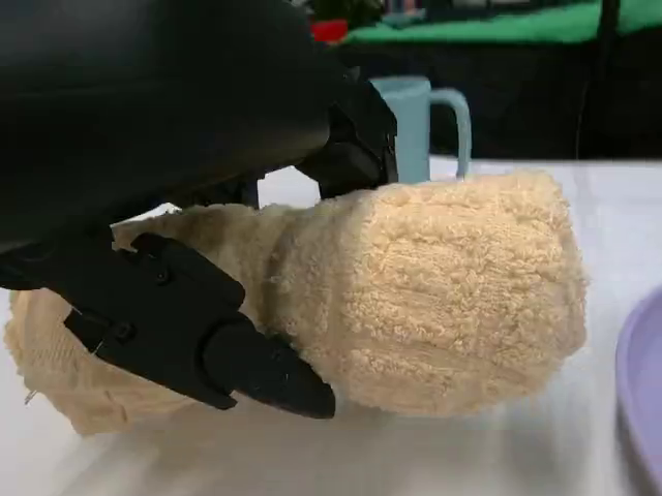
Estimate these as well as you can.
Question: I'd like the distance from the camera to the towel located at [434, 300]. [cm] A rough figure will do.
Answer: 9 centimetres.

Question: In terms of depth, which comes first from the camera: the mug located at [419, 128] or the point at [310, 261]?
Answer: The point at [310, 261], I think.

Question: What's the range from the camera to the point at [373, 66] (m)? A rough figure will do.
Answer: Approximately 0.76 metres.

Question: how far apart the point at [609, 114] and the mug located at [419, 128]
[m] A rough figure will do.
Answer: Around 0.52 metres.

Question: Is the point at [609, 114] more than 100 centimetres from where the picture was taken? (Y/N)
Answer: N

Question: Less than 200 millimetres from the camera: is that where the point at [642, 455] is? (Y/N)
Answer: Y

